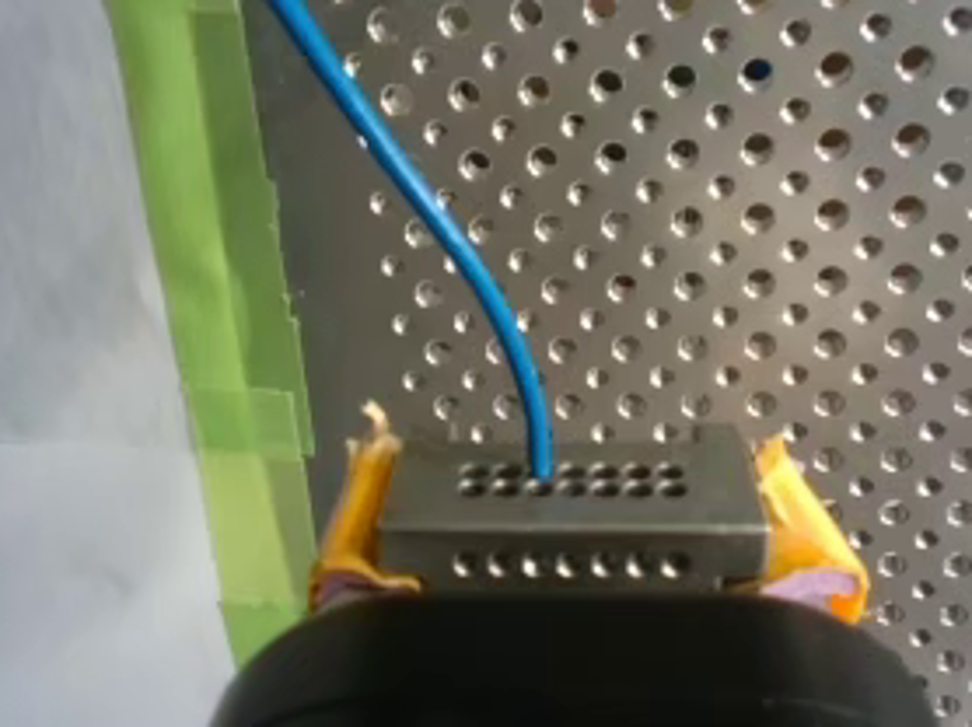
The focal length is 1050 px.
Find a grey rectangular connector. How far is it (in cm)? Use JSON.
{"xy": [575, 540], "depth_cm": 10.8}
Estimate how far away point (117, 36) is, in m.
0.30
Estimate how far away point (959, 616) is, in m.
0.35
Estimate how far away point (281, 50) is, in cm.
29.7
